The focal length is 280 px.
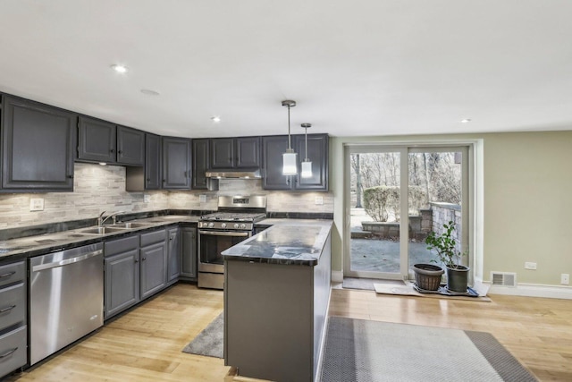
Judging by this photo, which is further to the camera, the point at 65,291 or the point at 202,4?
the point at 65,291

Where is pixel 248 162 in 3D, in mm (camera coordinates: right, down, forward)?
(-555, -418, 4156)

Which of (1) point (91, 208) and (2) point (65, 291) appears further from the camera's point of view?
(1) point (91, 208)

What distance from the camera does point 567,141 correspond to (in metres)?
3.62

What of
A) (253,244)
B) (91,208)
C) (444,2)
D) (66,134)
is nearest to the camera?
(444,2)

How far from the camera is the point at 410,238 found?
4.29 meters

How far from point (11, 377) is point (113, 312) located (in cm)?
84

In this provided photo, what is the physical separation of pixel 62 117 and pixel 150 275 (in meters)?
1.91

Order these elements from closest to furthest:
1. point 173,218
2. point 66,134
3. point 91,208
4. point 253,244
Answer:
point 253,244 → point 66,134 → point 91,208 → point 173,218

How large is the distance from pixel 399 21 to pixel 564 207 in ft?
13.0

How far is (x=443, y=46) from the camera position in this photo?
1.52 m

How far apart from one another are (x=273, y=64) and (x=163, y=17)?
0.66 m

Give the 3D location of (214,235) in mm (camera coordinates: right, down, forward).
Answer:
(-954, 600, 3822)

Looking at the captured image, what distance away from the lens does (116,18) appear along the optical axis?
1.27 meters

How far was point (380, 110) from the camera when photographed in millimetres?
2768

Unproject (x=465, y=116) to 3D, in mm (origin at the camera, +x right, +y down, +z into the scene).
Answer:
(1881, -779, 2986)

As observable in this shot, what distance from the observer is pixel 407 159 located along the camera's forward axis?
14.0 ft

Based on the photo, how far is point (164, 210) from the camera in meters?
4.57

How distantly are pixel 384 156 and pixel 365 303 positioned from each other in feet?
7.09

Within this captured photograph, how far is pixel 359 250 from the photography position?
443cm

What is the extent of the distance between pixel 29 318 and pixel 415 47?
3.18 meters

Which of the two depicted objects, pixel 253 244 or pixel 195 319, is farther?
pixel 195 319

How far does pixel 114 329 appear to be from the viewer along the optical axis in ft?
9.05
